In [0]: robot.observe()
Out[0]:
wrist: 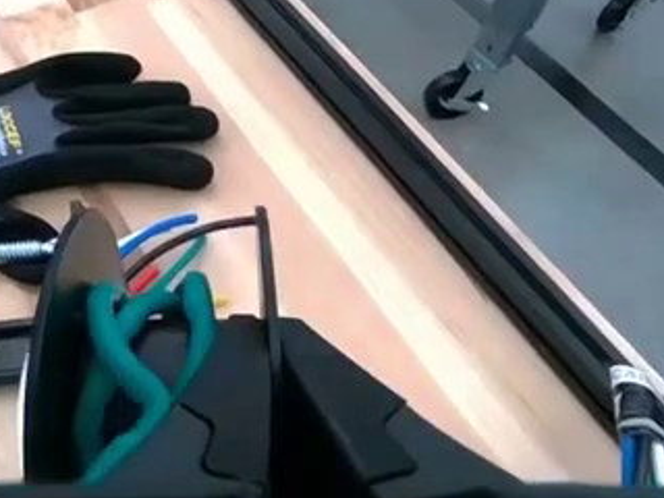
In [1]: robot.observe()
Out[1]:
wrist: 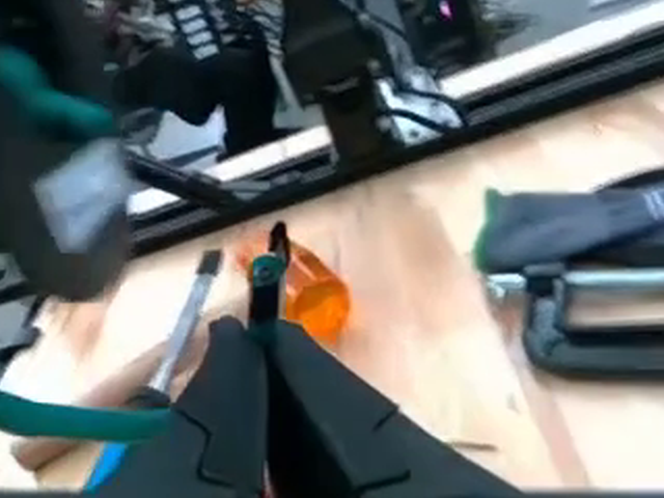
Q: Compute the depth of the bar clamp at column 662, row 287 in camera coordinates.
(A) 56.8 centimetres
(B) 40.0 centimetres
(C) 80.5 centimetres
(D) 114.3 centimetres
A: B
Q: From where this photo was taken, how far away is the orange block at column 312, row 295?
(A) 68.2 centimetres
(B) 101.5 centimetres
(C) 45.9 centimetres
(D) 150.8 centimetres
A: C
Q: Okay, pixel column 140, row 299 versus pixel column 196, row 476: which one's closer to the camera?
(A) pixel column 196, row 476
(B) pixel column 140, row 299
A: A
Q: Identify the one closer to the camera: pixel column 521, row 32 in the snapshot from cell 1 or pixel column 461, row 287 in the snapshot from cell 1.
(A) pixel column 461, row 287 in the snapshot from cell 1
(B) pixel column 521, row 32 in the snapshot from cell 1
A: A
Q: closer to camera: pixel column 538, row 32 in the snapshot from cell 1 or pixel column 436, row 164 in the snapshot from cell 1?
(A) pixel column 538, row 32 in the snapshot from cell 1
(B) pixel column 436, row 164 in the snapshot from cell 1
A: B
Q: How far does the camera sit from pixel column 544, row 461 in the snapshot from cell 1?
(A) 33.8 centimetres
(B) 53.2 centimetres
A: A
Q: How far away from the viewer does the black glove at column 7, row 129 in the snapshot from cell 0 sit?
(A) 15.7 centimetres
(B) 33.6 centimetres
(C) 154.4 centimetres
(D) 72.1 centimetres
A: B
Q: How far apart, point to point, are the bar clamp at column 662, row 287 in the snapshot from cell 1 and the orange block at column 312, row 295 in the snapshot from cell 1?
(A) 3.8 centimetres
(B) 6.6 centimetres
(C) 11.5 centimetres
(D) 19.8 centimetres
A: D
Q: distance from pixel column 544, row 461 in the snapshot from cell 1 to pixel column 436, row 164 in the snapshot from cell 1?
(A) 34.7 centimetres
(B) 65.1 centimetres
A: A
